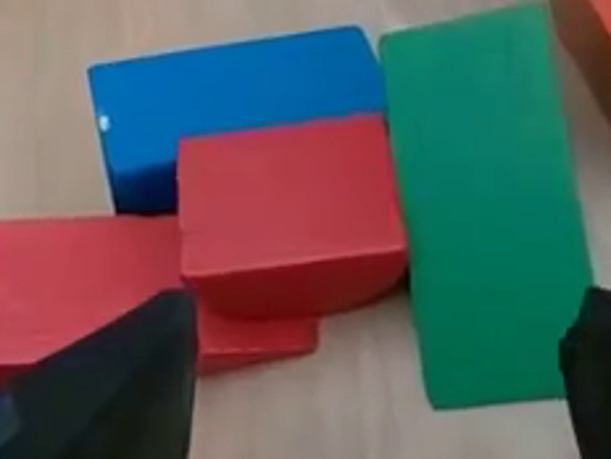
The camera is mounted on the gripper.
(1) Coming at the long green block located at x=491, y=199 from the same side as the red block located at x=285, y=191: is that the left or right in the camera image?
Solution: Left
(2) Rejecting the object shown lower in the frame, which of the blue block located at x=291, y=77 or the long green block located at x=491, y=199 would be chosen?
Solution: The blue block
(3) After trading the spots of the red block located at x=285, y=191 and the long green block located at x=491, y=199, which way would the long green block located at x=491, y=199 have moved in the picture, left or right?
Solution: Left
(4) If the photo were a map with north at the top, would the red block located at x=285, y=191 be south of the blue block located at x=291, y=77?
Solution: Yes
